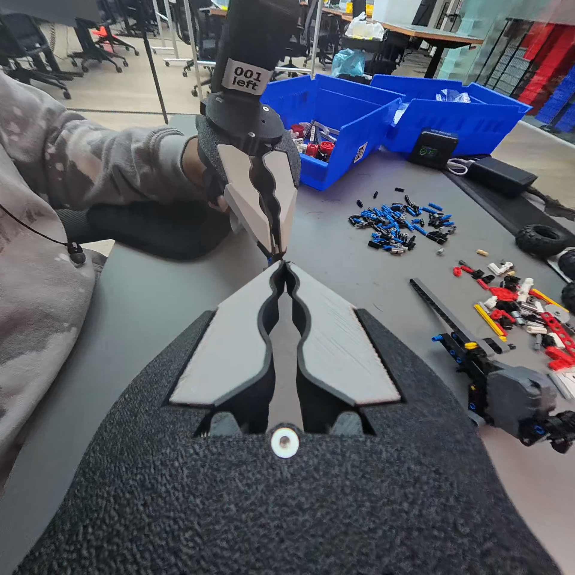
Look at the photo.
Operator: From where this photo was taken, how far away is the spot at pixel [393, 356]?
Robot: Roughly 0.076m from the viewpoint.
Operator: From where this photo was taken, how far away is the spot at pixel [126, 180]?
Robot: Roughly 0.298m from the viewpoint.
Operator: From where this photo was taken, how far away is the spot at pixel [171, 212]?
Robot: Roughly 0.315m from the viewpoint.
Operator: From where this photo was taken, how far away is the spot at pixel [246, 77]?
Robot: Roughly 0.207m from the viewpoint.
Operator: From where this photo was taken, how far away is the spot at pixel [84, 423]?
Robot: Roughly 0.179m from the viewpoint.
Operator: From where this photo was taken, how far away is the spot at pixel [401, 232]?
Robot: Roughly 0.364m from the viewpoint.
